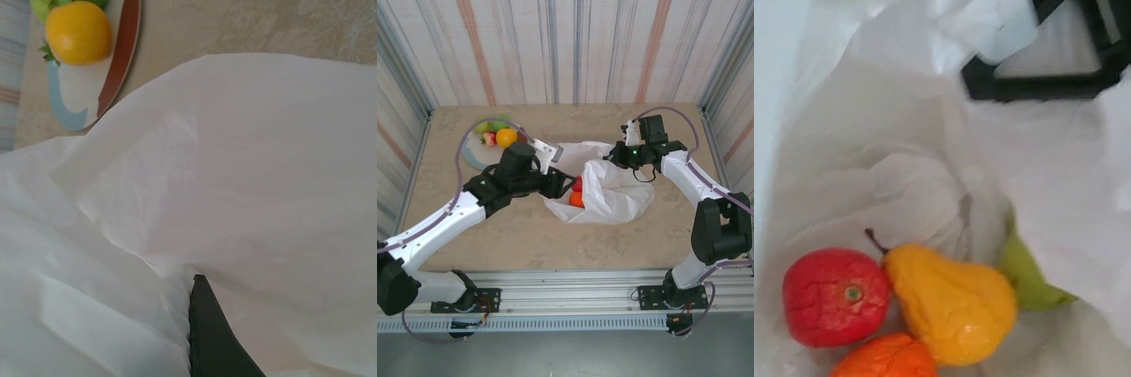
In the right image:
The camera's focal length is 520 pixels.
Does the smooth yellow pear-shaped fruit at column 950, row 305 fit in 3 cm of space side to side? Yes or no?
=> No
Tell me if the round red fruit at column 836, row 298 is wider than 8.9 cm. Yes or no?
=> No
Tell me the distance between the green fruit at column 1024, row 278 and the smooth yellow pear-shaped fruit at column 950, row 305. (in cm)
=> 7 cm
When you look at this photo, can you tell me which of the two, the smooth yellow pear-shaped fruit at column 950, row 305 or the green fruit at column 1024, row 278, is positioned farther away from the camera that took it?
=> The green fruit
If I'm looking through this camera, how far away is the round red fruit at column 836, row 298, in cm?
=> 27 cm
